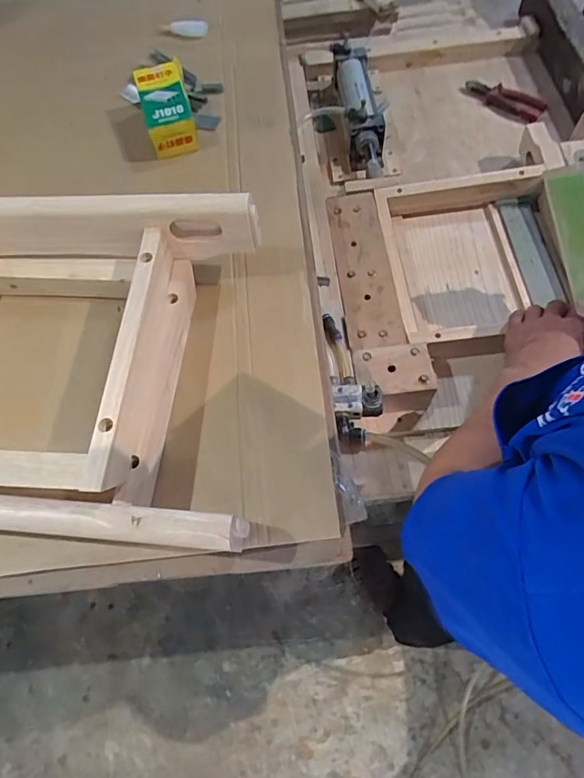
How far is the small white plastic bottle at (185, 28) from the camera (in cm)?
83.0
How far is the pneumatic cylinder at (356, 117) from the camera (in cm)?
88.9
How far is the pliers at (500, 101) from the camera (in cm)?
93.5
